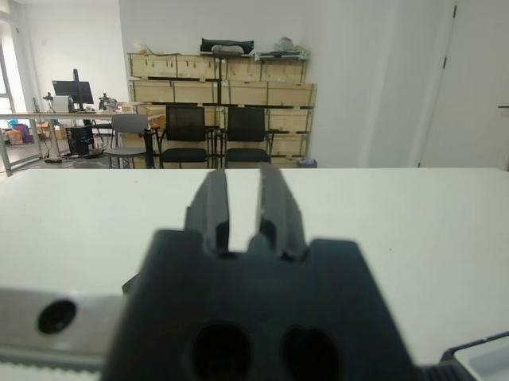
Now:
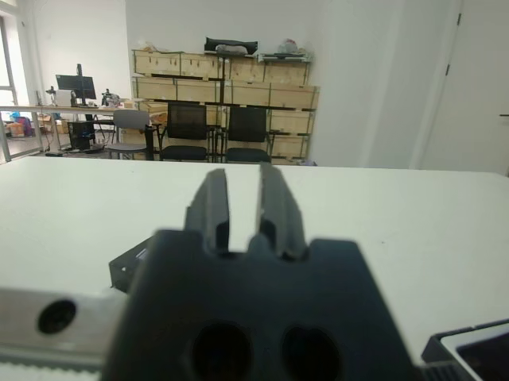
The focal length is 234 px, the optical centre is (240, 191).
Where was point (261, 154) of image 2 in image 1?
[260, 153]
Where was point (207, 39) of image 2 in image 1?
[203, 40]
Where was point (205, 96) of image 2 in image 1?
[203, 97]
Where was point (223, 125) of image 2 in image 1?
[221, 126]
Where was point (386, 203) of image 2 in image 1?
[391, 206]
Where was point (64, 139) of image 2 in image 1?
[62, 145]
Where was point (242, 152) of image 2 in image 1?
[242, 152]
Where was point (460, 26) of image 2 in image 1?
[456, 19]
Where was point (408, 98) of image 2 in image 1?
[406, 92]
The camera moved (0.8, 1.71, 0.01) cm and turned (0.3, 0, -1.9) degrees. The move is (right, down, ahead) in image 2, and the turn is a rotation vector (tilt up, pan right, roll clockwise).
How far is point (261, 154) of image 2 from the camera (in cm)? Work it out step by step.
Same point in image 1: (260, 153)
Lens distortion: small
Without the rotation = (260, 153) rotated by (-0.3, 0, 1.9) degrees = (261, 155)
Shift in y = 155 - 154 = 1 px, too small to triangulate
Depth by eye: about 257.3 cm
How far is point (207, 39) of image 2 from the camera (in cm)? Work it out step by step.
Same point in image 1: (203, 40)
Lens distortion: small
Without the rotation = (203, 40) rotated by (-0.3, 0, 1.9) degrees = (208, 41)
Shift in y = 41 - 39 = 2 px, too small to triangulate
Depth by eye: about 270.8 cm
